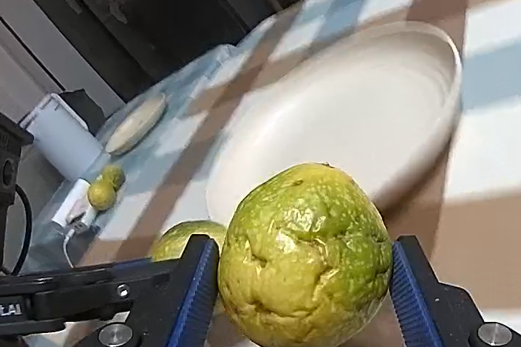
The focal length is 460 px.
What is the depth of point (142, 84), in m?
2.907
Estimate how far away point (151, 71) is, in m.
2.763
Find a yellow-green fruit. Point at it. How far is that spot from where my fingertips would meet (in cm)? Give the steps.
Where the fingertips would meet: pixel (306, 263), depth ≈ 12.9 cm
Yellow-green fruit: pixel (308, 252), depth ≈ 10.5 cm
Forward = object depth - fingertip depth = 10.5 - 12.9 = -2.4 cm
Right of the fingertips ≈ 0.0 cm
Down from the fingertips ≈ -1.0 cm
Total distance = sqrt(forward^2 + right^2 + down^2) = sqrt((-2.4)^2 + 0.0^2 + (-1.0)^2) = 2.6 cm
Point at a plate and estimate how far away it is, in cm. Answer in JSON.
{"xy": [374, 105], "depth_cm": 32.4}
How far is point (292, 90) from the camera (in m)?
0.387
